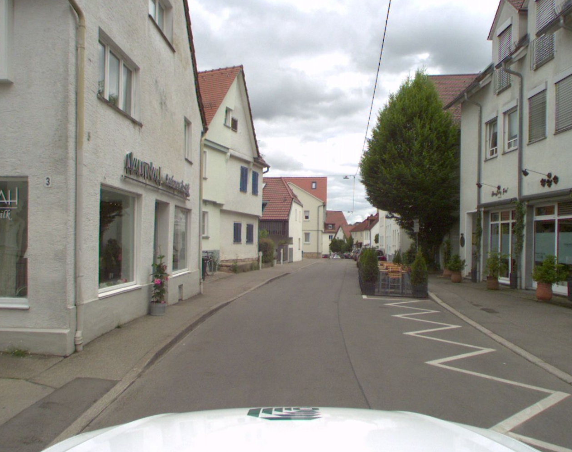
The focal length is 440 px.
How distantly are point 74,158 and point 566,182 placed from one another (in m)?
12.8

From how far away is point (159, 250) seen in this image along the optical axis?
9.85 meters

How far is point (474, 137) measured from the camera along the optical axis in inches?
738

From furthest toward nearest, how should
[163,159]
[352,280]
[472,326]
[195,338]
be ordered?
1. [352,280]
2. [163,159]
3. [472,326]
4. [195,338]

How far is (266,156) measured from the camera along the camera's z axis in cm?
2668

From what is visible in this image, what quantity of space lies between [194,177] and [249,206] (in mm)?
12226

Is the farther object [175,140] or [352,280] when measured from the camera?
[352,280]

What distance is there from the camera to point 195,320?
319 inches

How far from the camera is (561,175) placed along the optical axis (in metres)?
12.9

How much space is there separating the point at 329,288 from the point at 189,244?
574 centimetres

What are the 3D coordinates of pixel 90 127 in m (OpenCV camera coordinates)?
(-2.80, -1.38, 6.26)

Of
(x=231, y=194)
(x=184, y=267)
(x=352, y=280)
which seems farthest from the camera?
(x=231, y=194)

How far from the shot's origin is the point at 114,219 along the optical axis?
1261 cm

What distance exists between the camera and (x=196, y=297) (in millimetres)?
12012

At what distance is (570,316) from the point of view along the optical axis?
9.51 m

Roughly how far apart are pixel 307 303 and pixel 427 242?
13736 mm

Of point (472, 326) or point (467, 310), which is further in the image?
point (467, 310)

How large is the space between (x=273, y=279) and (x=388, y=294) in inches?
261

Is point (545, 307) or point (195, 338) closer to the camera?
point (195, 338)

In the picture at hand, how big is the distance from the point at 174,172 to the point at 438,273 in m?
16.7

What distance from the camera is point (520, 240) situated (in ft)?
48.4

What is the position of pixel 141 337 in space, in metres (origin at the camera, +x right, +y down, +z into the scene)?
(-2.18, 1.67, 6.53)

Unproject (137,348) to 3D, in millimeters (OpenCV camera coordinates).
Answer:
(-2024, 1647, 5877)
